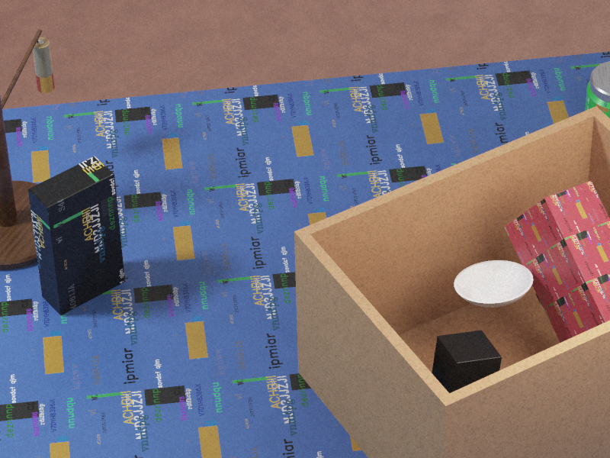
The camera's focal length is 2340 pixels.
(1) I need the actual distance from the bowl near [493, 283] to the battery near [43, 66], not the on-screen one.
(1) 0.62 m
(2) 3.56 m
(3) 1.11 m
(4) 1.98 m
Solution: 1
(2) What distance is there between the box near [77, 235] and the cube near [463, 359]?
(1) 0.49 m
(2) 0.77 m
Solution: 1
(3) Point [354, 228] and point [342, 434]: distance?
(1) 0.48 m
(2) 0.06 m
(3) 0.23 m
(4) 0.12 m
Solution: 3
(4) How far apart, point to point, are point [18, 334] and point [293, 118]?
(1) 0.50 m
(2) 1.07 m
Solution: 1
